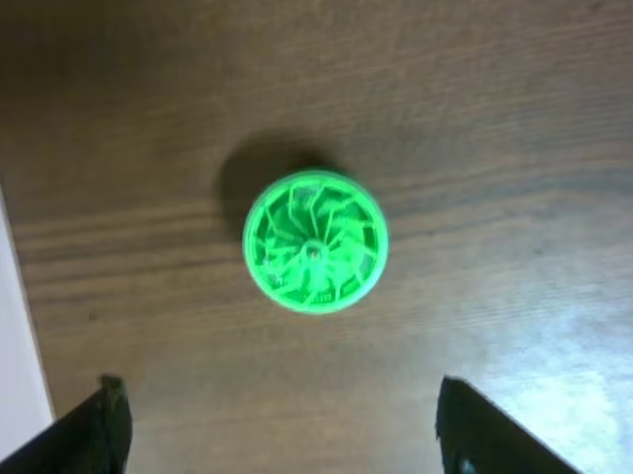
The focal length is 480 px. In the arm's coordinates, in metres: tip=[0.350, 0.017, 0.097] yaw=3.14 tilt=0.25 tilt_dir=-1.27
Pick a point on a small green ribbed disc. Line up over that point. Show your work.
Small green ribbed disc: pixel (315, 234)
Going straight down, the gripper lands at: (289, 290)
Offset right in the picture ~ 0.009 m
Offset up in the picture ~ 0.021 m
Picture right, in the arm's axes = (cos(yaw), sin(yaw)) = (cos(3.14), sin(3.14)) = (-1.000, 0.002)
Picture up, in the arm's axes = (-sin(yaw), cos(yaw)) = (-0.002, -1.000)
Move = offset right * picture right + offset up * picture up = 0.009 * (-1.000, 0.002) + 0.021 * (-0.002, -1.000) = (-0.009, -0.021) m
New position = tip + move = (0.350, 0.017) + (-0.009, -0.021) = (0.341, -0.004) m
Length of the move = sqrt((-0.009)**2 + (-0.021)**2) = 0.023 m
Lined up already (within 0.02 m)? 0.023 >= 0.02, so no
